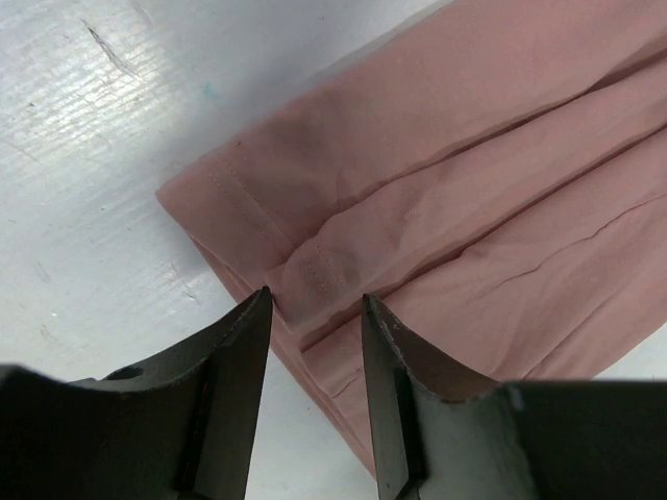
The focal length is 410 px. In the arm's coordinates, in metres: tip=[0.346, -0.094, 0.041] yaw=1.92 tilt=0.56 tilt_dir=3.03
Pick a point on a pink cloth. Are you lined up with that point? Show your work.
Pink cloth: pixel (473, 177)
Spot straight below the gripper: (308, 285)
Error right in the image ≈ 0.071 m
Error up in the image ≈ 0.039 m
Image right, in the arm's axes = (cos(yaw), sin(yaw)) = (cos(1.92), sin(1.92)) = (-0.342, 0.940)
Image up, in the arm's axes = (-sin(yaw), cos(yaw)) = (-0.940, -0.342)
Move = error right × image right + error up × image up = 0.071 × (-0.342, 0.940) + 0.039 × (-0.940, -0.342) = (-0.061, 0.053) m
Target = tip + move = (0.346, -0.094) + (-0.061, 0.053) = (0.285, -0.041) m
Distance to move = √((-0.061)² + 0.053²) = 0.081 m
Lined up (within 0.02 m)? 0.081 ≥ 0.02, so no
